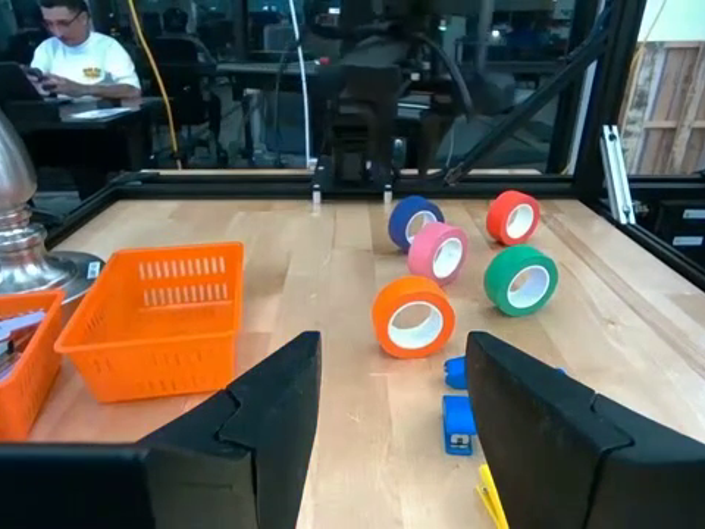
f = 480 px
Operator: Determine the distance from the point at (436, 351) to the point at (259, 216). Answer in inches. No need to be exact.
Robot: Around 15in
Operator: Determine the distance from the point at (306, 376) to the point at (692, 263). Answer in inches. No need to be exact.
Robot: Around 24in
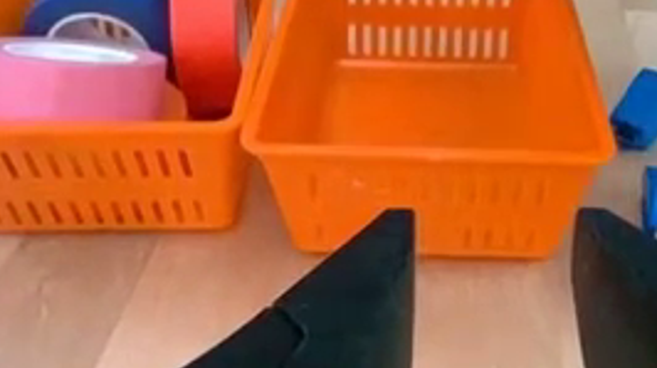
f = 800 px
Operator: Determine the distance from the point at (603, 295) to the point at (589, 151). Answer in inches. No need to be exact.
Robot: Around 7in
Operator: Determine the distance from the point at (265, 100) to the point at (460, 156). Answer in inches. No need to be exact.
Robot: Around 3in
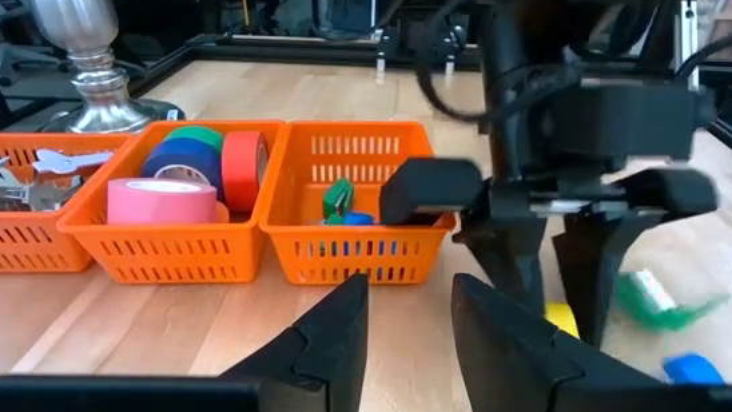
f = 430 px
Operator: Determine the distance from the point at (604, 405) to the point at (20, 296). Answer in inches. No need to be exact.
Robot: Around 14in
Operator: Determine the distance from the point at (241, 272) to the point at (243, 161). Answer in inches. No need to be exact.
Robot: Around 3in
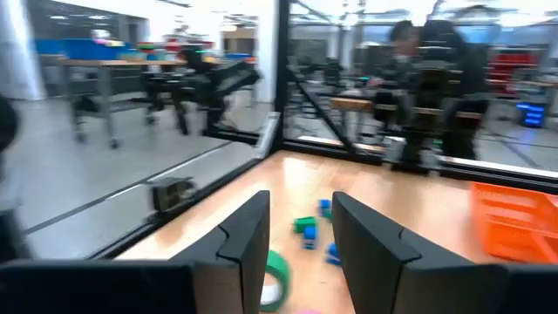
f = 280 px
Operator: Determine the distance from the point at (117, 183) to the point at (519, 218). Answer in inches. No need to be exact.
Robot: Around 100in
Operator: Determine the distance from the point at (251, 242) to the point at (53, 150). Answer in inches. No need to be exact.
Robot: Around 148in
